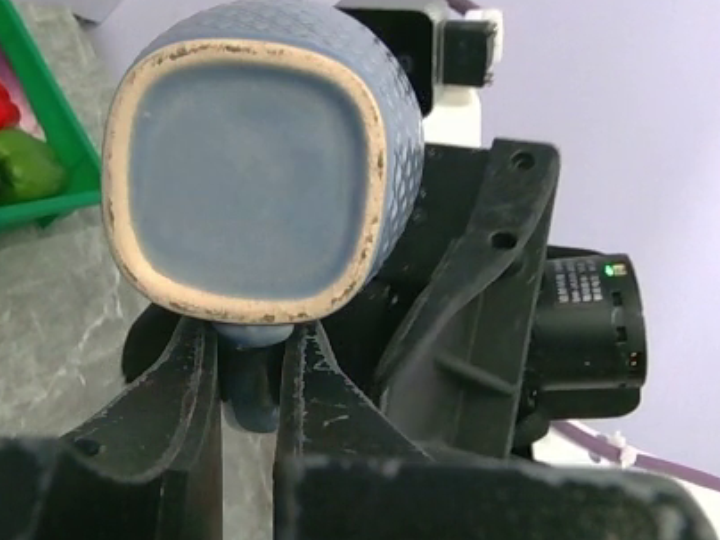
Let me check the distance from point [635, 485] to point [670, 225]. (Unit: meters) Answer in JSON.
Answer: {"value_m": 0.711}
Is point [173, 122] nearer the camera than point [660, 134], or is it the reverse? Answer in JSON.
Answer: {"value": "point [173, 122]"}
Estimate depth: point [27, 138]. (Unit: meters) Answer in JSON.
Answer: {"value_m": 0.576}
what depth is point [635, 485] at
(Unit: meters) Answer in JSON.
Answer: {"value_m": 0.035}
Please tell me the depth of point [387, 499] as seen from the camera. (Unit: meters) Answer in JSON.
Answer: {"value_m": 0.033}
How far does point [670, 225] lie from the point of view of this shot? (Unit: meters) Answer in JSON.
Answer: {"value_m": 0.688}
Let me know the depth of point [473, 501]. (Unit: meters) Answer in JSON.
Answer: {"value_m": 0.034}
